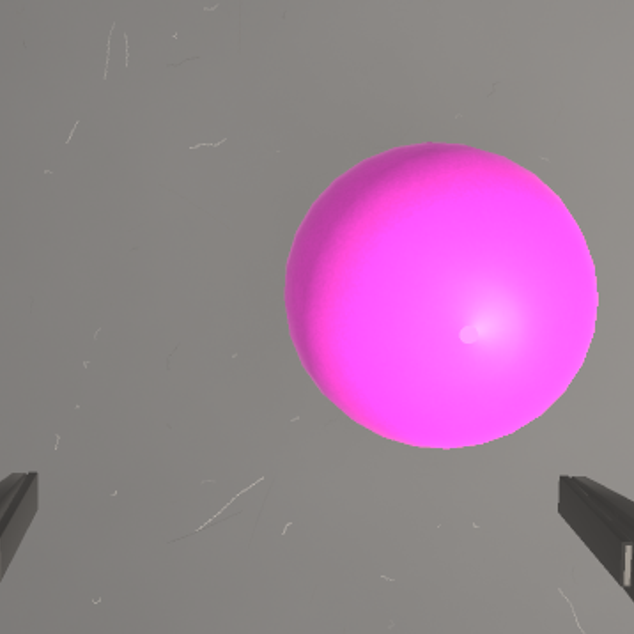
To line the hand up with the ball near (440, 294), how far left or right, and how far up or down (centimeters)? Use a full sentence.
The in-plane displacement between the gripper axis and the ball near (440, 294) amounts to 2.8cm to the right and 2.4cm up.

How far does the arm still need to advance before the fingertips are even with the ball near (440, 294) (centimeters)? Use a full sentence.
In the pointing direction, the distance still to close between the jaws and the ball near (440, 294) is 3.2cm.

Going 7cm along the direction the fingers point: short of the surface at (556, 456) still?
yes

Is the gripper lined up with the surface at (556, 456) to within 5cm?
no

